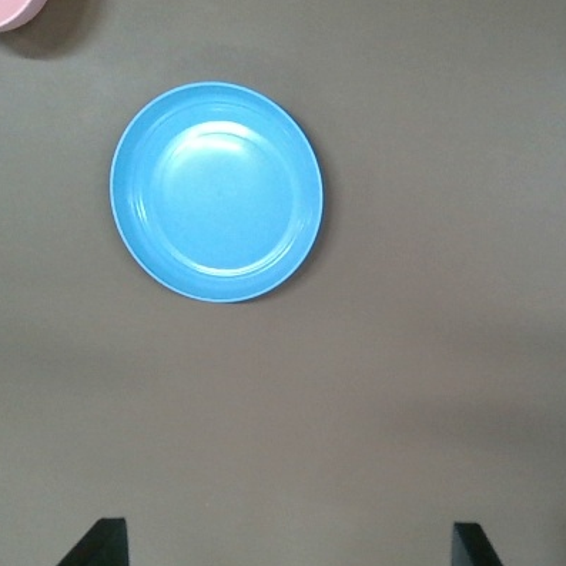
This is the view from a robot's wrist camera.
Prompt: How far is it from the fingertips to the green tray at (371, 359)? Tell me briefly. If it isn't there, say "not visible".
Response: not visible

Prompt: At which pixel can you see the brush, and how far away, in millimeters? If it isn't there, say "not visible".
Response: not visible

